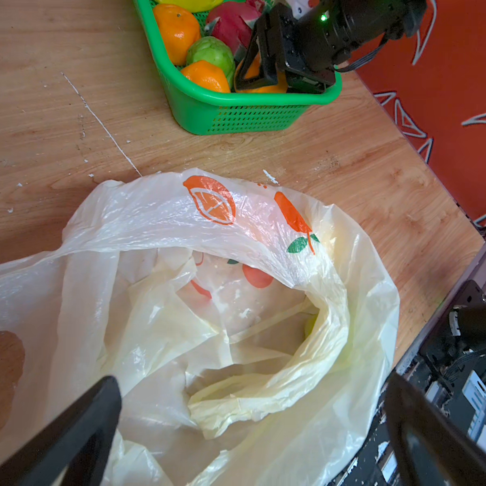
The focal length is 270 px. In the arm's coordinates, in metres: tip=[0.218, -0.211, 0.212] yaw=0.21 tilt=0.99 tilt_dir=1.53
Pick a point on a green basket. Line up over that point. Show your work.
Green basket: pixel (235, 114)
Going straight down, the gripper lands at: (173, 389)
Error right in the image ≈ 0.033 m
Error up in the image ≈ 0.283 m
Image right, in the arm's axes = (cos(yaw), sin(yaw)) = (cos(0.21), sin(0.21)) = (0.978, 0.208)
Image up, in the arm's axes = (-sin(yaw), cos(yaw)) = (-0.208, 0.978)
Move = error right × image right + error up × image up = 0.033 × (0.978, 0.208) + 0.283 × (-0.208, 0.978) = (-0.027, 0.284) m
Target = tip + move = (0.218, -0.211) + (-0.027, 0.284) = (0.191, 0.073) m
Length of the move = √((-0.027)² + 0.284²) = 0.285 m
Already lined up (within 0.02 m)? 0.285 ≥ 0.02, so no
